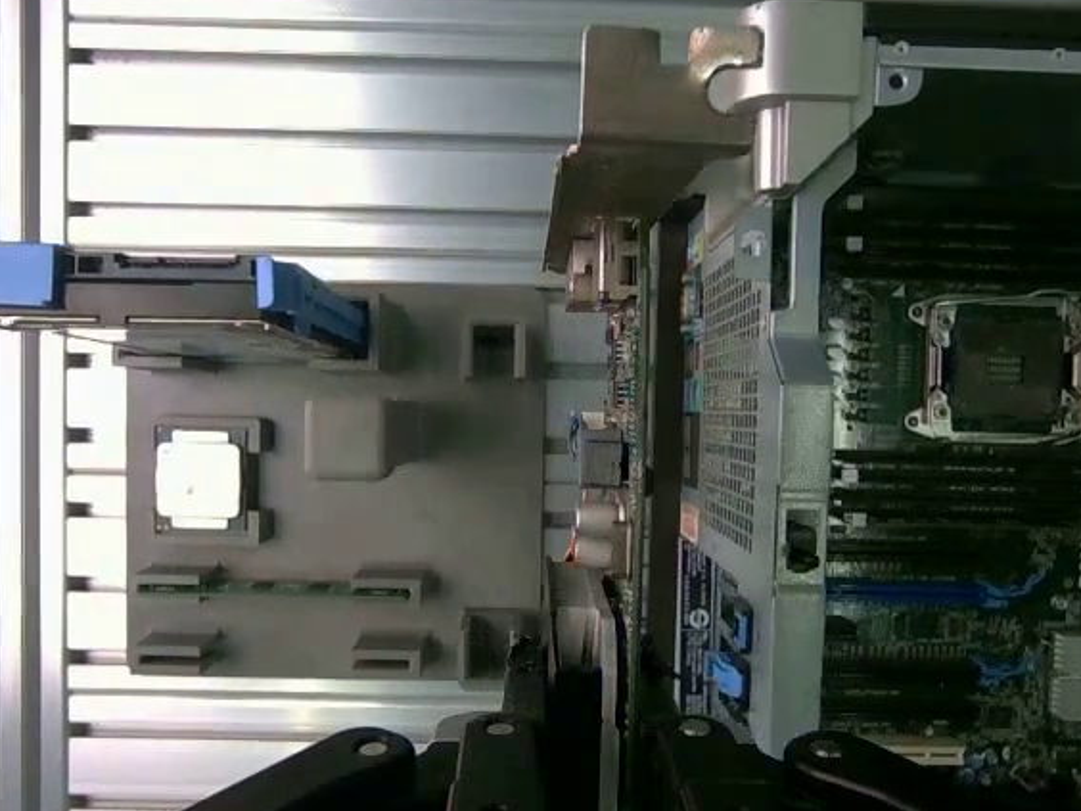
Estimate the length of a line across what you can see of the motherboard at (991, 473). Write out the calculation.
Actual size: about 30.7 cm
Edge pixels: (991, 190), (991, 785)
Size in pixels = 785 - 190 = 595 px
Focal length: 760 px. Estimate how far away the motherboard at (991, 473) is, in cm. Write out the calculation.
Distance from the camera = focal length * actual size / size in pixels = 760 * 30.7 / 595 = 39.2 cm
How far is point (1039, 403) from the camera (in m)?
0.384
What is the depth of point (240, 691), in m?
0.403
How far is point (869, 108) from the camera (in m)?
0.234
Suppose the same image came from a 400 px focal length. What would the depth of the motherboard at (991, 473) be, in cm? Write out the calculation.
Distance from the camera = focal length * actual size / size in pixels = 400 * 30.7 / 595 = 20.6 cm
